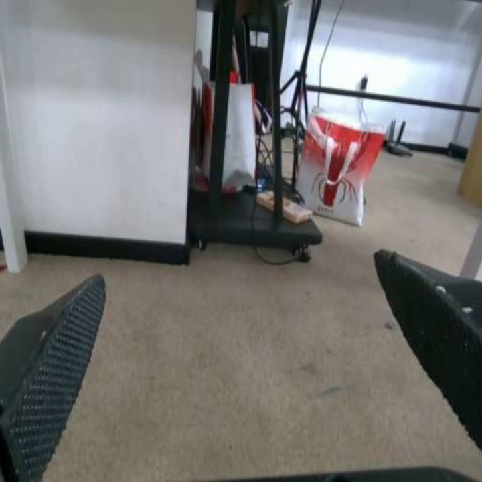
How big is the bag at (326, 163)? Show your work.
Actual size ≈ 25.2 cm
Opposite edges: (301, 157), (367, 175)
Size in the image = √((367 - 301)² + (175 - 157)²) = 68 px
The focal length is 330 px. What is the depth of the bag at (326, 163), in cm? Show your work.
Depth = focal length × actual size / size in the image = 330 × 25.2 / 68 = 122.3 cm
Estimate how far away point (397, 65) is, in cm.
270.4
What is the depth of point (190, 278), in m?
0.857
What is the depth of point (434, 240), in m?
1.265
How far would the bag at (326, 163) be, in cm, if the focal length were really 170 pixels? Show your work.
Depth = focal length × actual size / size in the image = 170 × 25.2 / 68 = 63.0 cm
